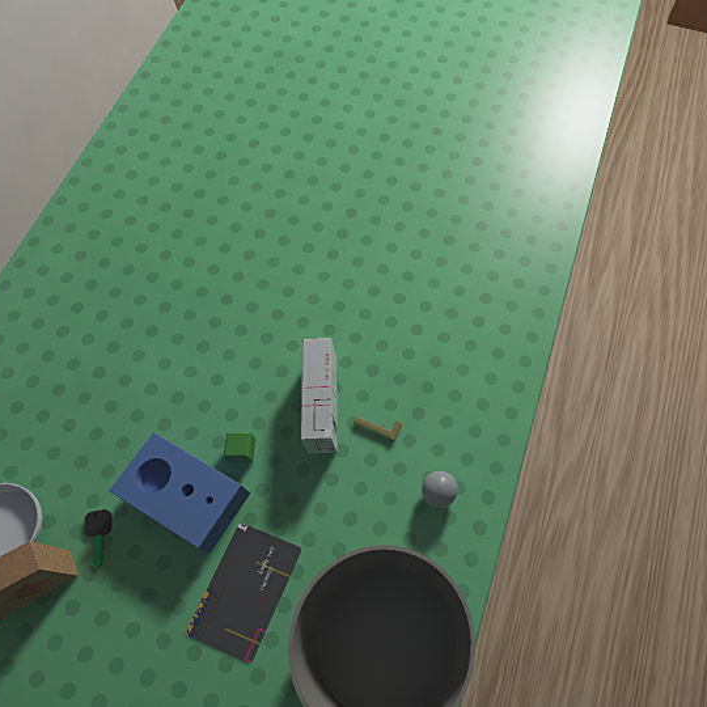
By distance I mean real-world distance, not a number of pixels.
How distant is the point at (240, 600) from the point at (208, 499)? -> roughly 7.8cm
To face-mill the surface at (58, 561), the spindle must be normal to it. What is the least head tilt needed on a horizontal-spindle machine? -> roughly 0 degrees
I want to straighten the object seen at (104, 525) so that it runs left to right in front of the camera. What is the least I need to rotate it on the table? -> roughly 82 degrees
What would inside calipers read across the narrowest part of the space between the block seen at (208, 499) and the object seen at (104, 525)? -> roughly 1.4cm
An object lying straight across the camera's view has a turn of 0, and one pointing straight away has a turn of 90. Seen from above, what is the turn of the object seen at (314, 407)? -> roughly 89 degrees
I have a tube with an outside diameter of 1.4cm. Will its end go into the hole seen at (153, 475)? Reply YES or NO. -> YES
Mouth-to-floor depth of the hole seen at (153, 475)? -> roughly 1.1cm
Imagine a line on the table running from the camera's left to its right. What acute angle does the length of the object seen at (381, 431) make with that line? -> roughly 25 degrees
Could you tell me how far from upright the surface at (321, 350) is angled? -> roughly 90 degrees
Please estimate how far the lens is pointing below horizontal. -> roughly 66 degrees
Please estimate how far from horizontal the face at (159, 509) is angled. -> roughly 0 degrees
